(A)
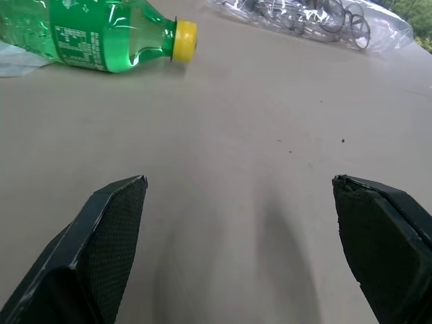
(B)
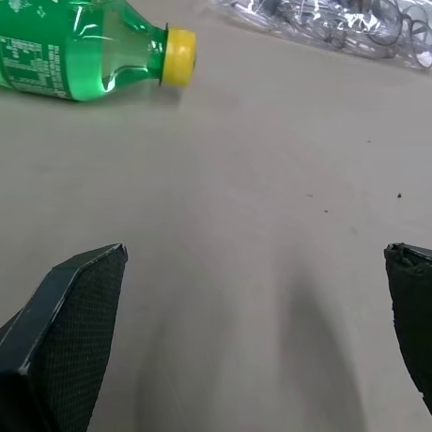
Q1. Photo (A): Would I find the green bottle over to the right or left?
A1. Left.

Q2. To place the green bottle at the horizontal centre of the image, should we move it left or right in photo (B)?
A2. Right.

